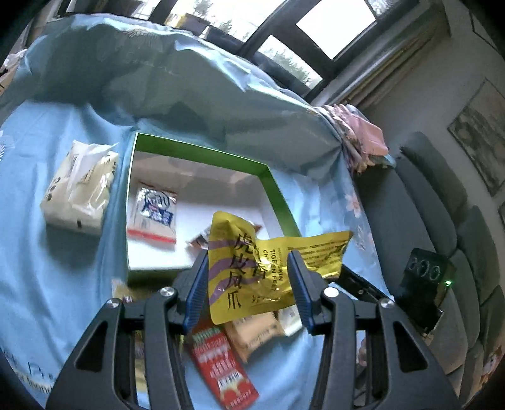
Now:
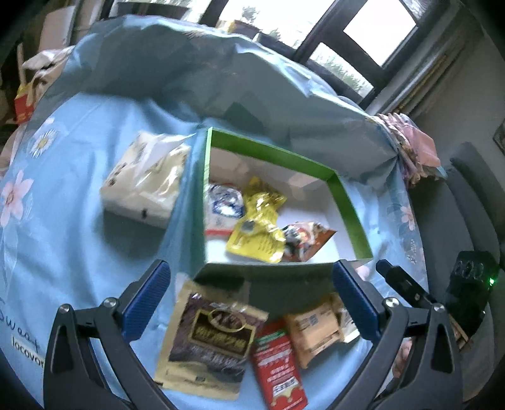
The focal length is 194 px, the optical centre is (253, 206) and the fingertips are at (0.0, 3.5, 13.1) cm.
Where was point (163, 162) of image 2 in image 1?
[92, 173]
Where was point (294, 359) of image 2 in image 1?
[234, 354]
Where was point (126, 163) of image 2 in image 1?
[60, 177]
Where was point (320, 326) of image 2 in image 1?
[254, 321]
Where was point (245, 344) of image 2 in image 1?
[176, 342]
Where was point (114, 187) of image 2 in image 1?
[51, 202]
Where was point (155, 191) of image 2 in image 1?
[85, 203]
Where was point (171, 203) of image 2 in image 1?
[100, 212]
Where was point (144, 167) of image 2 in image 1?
[75, 180]
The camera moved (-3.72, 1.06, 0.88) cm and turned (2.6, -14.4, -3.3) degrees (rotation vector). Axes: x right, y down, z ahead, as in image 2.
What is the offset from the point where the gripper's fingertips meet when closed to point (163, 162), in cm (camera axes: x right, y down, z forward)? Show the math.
In image 1: (92, 173)
Lens distortion: too large to triangulate
Estimated depth ≈ 20.3 cm
Right of the camera ≈ -10.3 cm
Down from the camera ≈ -5.1 cm
Offset = (right, down, depth) - fingertips = (-10.3, -5.1, 20.3) - (0.0, 3.5, 13.1) = (-10.3, -8.6, 7.2) cm
Between the fingers? no
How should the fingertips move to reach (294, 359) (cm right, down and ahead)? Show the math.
In image 1: (234, 354)
Lens distortion: too large to triangulate
Estimated depth ≈ 17.4 cm
Right of the camera ≈ 5.0 cm
Down from the camera ≈ 18.4 cm
Offset = (right, down, depth) - fingertips = (5.0, 18.4, 17.4) - (0.0, 3.5, 13.1) = (5.0, 14.9, 4.3) cm
Between the fingers? no
